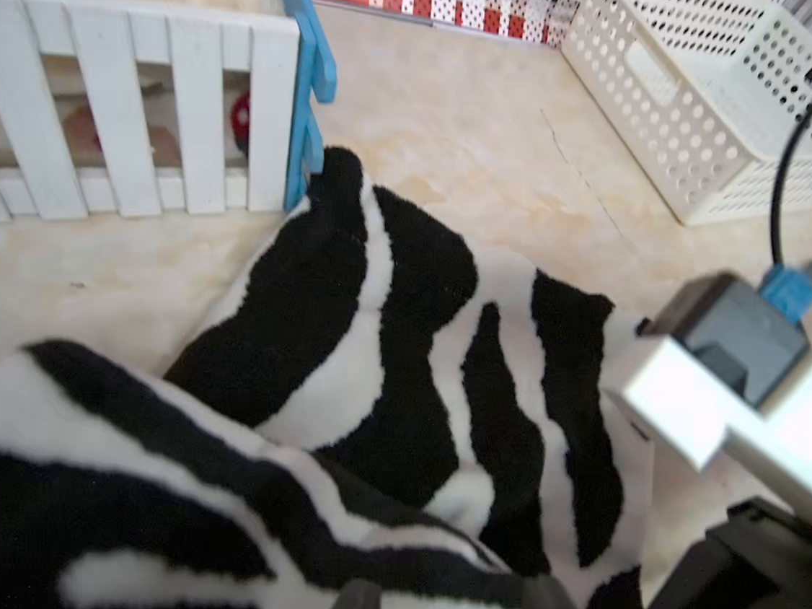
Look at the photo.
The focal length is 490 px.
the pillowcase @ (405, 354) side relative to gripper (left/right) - Left
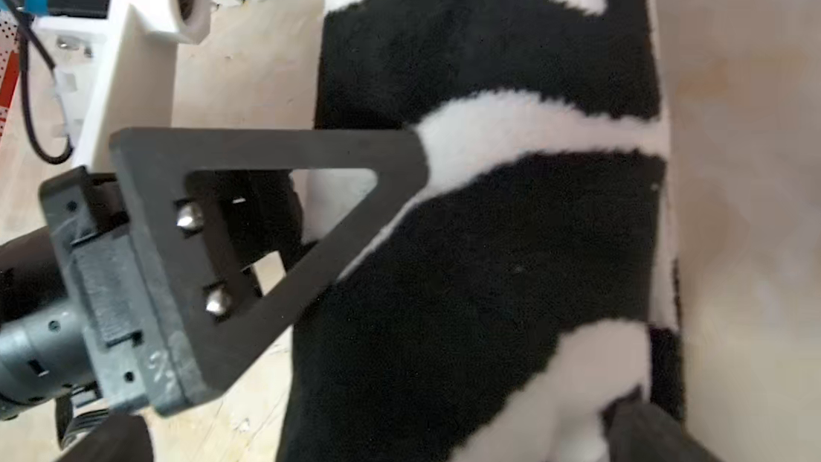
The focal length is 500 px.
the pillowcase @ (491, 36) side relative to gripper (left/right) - Right
